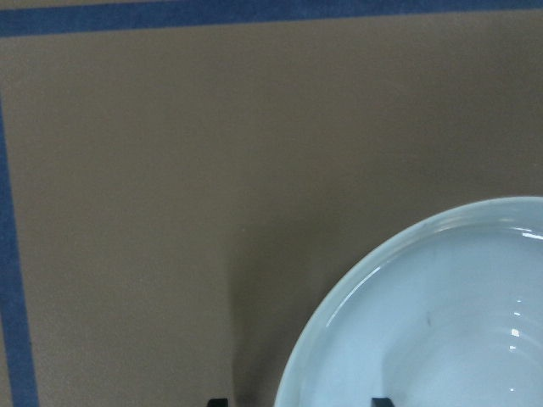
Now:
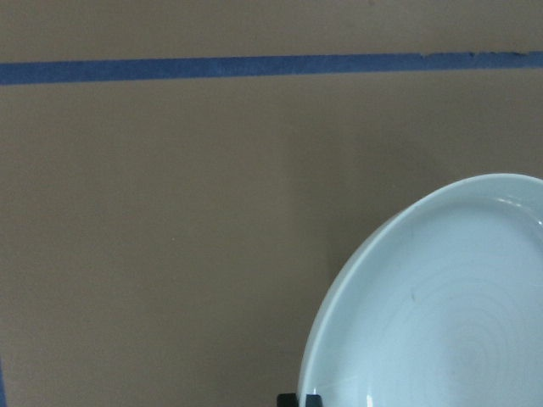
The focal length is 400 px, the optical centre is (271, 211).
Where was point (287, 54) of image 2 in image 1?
out of view
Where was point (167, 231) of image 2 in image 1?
[236, 220]
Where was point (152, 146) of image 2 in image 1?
[218, 111]
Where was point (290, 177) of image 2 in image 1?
[394, 152]
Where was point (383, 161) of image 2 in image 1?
[521, 131]
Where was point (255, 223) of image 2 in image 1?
[347, 211]
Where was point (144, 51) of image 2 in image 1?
out of view
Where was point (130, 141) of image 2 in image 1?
[191, 104]
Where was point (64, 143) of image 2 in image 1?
[111, 108]
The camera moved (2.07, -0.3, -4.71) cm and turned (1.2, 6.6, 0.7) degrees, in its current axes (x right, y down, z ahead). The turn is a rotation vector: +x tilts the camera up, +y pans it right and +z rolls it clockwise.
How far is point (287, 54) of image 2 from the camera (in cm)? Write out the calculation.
Same point in image 1: out of view, so can't triangulate
Depth ≈ 21.5 cm
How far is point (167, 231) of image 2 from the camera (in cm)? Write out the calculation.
Same point in image 1: (236, 220)
Lens distortion: small
Corrected for the turn = (236, 220) rotated by (-1.2, -6.6, -0.7) degrees = (189, 229)
Disparity in x = 189 − 167 = 22 px
Pixels from centre = 189 − 271 = -82 px
Depth = (focal length × move right − pixels from centre × move ahead) ÷ disparity = (400 × 2.07 − (-82) × (-4.71)) ÷ 22 = (828 − 386.22) ÷ 22 = 441.78 ÷ 22 = 20.1 cm
